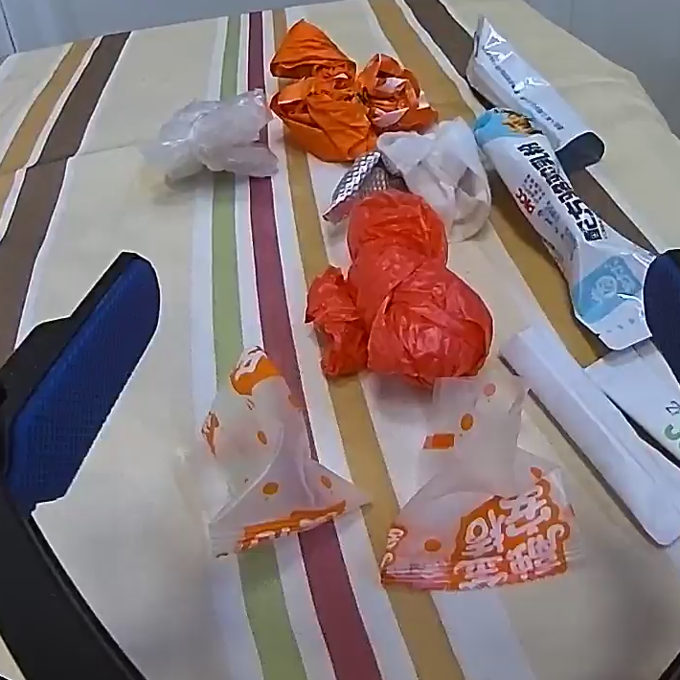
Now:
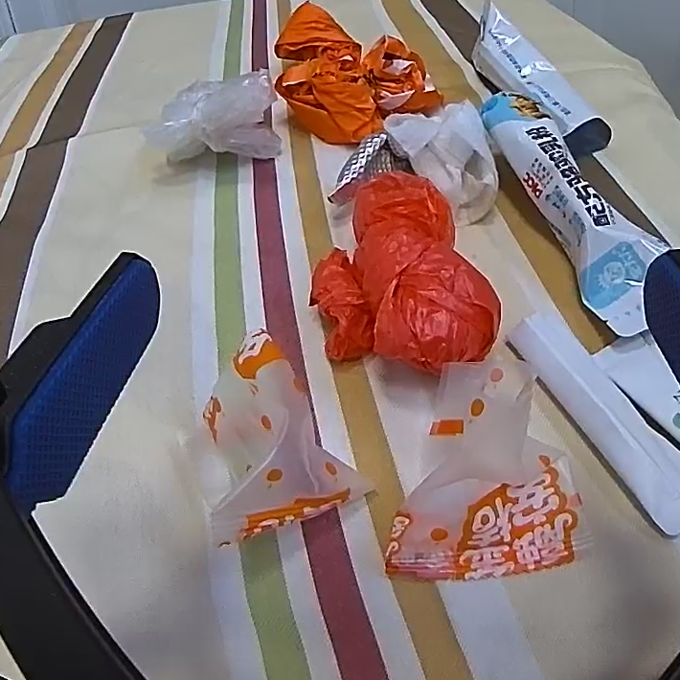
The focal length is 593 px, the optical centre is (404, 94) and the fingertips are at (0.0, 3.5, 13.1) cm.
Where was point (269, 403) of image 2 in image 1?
[265, 418]
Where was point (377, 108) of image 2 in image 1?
[371, 126]
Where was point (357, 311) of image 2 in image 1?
[352, 328]
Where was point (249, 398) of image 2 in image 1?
[246, 414]
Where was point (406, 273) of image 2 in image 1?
[399, 290]
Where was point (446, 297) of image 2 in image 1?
[439, 313]
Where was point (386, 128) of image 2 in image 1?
[380, 146]
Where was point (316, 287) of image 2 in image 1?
[312, 304]
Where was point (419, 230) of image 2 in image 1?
[411, 247]
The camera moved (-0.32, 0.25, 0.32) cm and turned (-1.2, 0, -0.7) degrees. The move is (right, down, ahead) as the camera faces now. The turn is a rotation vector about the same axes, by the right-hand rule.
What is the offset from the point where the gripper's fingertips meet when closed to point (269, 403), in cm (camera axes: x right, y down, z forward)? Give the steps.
Same point in image 1: (265, 418)
Lens distortion: too large to triangulate
Estimated depth ≈ 14.1 cm
Right of the camera ≈ -3.6 cm
Down from the camera ≈ 8.3 cm
From the fingertips = (right, down, depth) − fingertips = (-3.6, 8.3, 14.1) − (0.0, 3.5, 13.1) = (-3.6, 4.8, 1.0) cm
Between the fingers? no
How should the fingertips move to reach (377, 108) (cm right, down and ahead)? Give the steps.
Same point in image 1: (371, 126)
Lens distortion: small
With the camera's turn undone = (371, 126) rotated by (1.2, 0, 0.7) degrees = (371, 113)
Disparity in x = 371 − 377 = -6 px, too small to triangulate
Estimated depth ≈ 30.5 cm
Right of the camera = (x − centre x) × depth ÷ focal length = (377 − 404) × 30.5 ÷ 593 = -1.4 cm
Down from the camera = (y − centre y) × depth ÷ focal length = (108 − 94) × 30.5 ÷ 593 = 0.7 cm
From the fingertips = (right, down, depth) − fingertips = (-1.4, 0.7, 30.5) − (0.0, 3.5, 13.1) = (-1.4, -2.8, 17.4) cm
Between the fingers? no
